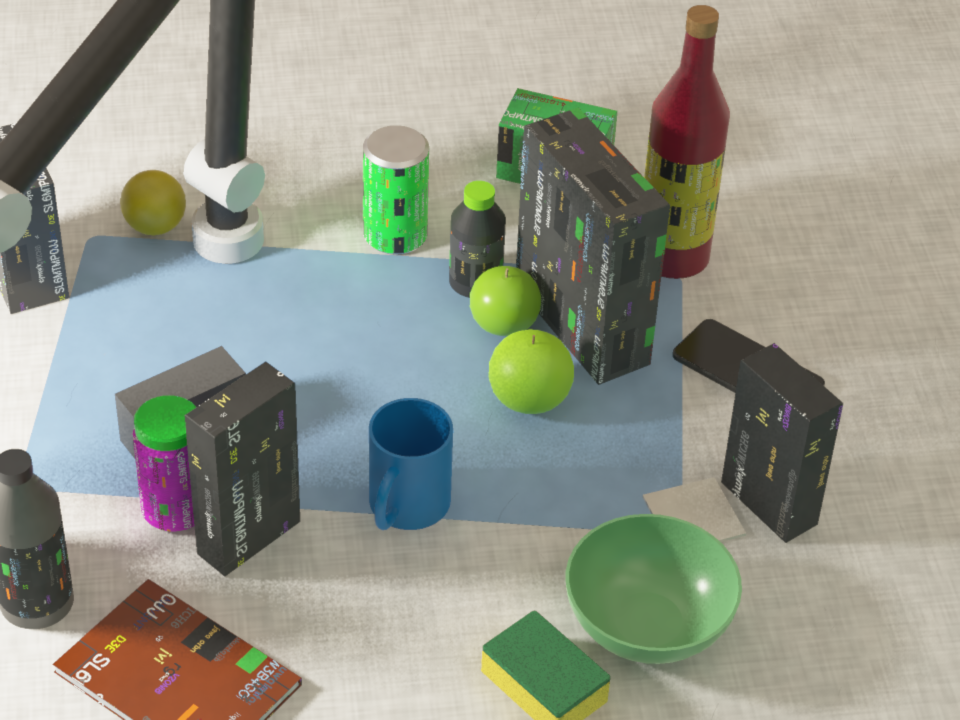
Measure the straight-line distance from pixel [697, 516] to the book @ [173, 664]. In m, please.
about 0.49 m

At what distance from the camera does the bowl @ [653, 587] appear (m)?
about 1.97 m

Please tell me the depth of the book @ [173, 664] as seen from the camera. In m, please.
about 1.89 m

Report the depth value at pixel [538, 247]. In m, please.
about 2.17 m

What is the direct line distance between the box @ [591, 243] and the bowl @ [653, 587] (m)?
about 0.33 m

